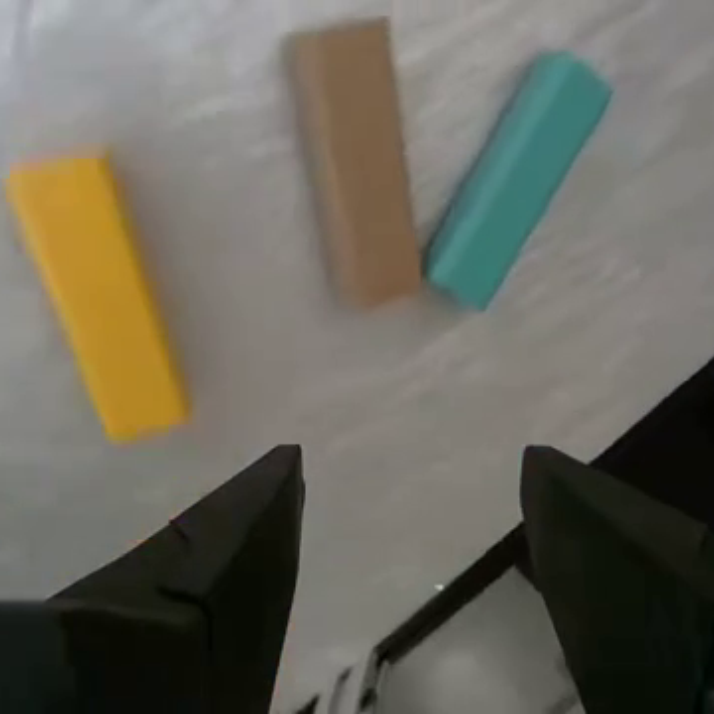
Prompt: Which way do you tap the yellow block at pixel <96, 294>, right or left in this view, to close the gap between it and the brown block at pixel <356, 163>?
Response: right

Prompt: If the teal block at pixel <518, 151> were nudged slightly to the left from the camera's view, would the teal block at pixel <518, 151> and the brown block at pixel <356, 163> end up closer together or further apart?
Response: closer together

Prompt: Looking at a see-through print of this image from the printed side, is the teal block at pixel <518, 151> to the right or left of the yellow block at pixel <96, 294>?
Response: right

